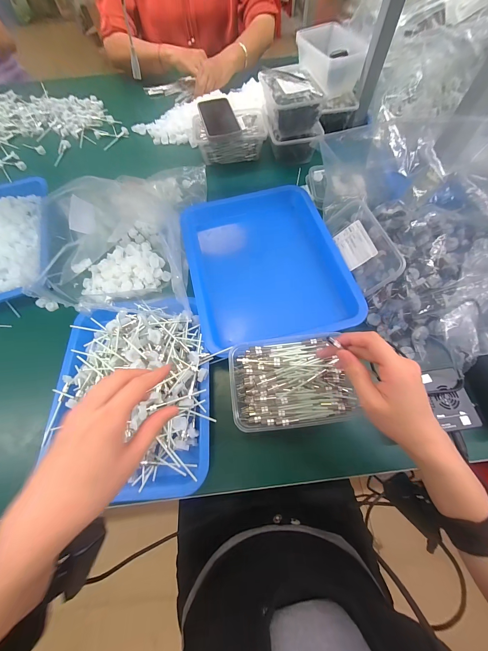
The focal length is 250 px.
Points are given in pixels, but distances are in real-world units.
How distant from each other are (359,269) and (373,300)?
2.49 inches

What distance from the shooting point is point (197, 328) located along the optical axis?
1.310 feet

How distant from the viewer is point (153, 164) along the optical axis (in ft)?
2.153

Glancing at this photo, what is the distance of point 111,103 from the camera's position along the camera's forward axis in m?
0.746

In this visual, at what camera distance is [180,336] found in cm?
38.9

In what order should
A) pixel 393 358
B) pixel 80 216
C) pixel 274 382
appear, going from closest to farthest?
pixel 393 358 < pixel 274 382 < pixel 80 216

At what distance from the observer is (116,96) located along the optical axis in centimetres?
76.5

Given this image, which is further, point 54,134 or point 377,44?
point 54,134

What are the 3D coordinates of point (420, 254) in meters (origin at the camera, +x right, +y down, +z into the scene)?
(0.293, -0.117, 0.409)

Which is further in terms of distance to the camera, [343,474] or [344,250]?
[344,250]

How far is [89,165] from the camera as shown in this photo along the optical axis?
25.32 inches

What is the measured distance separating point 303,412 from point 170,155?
0.711 metres

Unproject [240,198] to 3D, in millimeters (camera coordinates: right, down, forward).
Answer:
(-8, -266, 515)

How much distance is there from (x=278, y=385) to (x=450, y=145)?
1.461 feet

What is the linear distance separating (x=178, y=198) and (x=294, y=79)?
1.129 ft

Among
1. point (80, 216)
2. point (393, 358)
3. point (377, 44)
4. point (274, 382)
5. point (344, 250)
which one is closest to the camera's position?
point (393, 358)

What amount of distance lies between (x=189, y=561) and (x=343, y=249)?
0.626 m

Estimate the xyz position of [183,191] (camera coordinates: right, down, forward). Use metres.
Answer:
(-0.139, -0.308, 0.565)

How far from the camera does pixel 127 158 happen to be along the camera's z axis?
0.660 meters

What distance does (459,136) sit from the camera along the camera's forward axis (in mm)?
360

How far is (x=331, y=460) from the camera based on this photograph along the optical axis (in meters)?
0.365

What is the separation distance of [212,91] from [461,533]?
98.6 cm

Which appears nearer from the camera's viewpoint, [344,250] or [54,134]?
[344,250]
